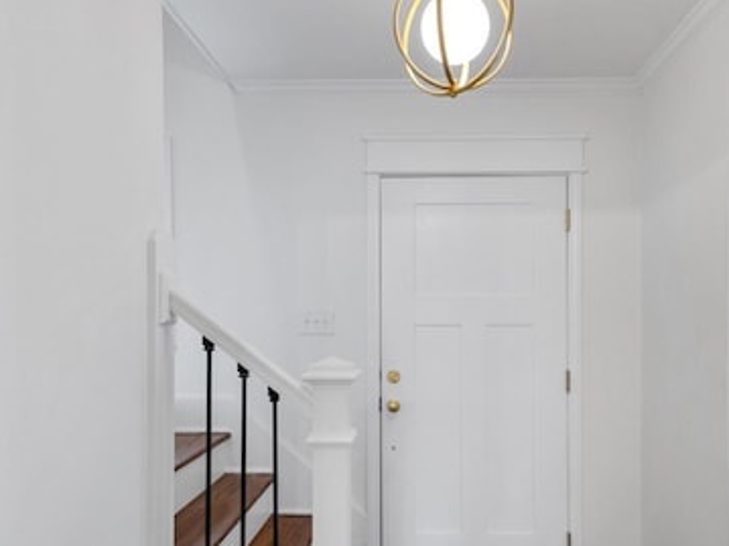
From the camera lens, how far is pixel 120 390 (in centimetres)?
169

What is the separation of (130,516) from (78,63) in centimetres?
114

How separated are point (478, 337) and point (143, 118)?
1838mm

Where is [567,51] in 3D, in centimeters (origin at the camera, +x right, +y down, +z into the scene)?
(89, -96, 282)

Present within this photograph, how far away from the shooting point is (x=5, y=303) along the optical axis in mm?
1238

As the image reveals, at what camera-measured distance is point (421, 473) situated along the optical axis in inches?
120

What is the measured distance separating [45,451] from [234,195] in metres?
2.02

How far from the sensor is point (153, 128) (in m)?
1.98

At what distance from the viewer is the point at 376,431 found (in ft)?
10.1

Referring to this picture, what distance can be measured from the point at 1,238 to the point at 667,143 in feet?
8.47

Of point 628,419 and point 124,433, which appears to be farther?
point 628,419

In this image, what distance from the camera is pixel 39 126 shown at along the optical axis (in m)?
1.38

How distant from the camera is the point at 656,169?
2893 mm

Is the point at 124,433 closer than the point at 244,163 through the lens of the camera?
Yes

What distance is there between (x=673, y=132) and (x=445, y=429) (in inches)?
66.2

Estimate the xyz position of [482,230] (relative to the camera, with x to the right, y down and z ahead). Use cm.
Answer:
(58, -20, 313)

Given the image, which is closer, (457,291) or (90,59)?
(90,59)

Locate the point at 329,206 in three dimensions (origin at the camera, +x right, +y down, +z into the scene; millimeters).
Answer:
(-163, -322, 3188)

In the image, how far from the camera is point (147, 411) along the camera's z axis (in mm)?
1839

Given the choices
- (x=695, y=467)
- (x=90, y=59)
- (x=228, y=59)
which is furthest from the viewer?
(x=228, y=59)

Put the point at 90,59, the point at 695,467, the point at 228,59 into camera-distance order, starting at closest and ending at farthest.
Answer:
the point at 90,59 < the point at 695,467 < the point at 228,59

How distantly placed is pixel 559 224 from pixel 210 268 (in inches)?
67.9

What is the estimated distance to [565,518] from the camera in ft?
9.81
